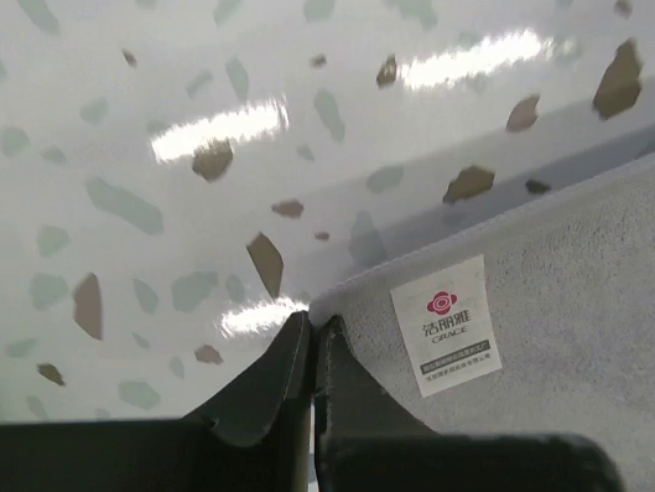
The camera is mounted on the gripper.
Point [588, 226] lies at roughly 16.0 cm from the camera.
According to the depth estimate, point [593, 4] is 15.0 cm from the camera.
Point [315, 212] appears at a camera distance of 17.5 cm.
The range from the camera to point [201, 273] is 18.5 cm.
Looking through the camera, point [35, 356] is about 20.0 cm away.
